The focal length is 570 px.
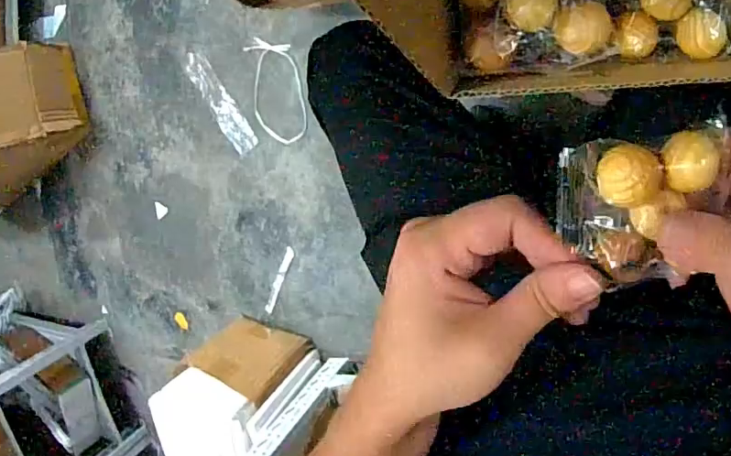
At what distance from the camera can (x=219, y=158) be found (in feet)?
4.10

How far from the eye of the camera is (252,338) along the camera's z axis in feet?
4.27

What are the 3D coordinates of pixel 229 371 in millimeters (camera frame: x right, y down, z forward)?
(-311, 314, 1197)

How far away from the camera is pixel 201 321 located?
140.4 cm

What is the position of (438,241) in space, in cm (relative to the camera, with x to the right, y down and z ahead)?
(2.8, 0.5, 22.1)

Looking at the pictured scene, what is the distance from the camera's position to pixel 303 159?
3.848 ft

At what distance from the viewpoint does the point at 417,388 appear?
0.24m

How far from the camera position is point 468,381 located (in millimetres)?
231

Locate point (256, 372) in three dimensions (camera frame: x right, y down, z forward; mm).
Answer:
(-243, 305, 1163)

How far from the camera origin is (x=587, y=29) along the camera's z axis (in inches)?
8.05

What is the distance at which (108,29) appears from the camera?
131.0 cm

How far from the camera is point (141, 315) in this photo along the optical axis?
1.48 m
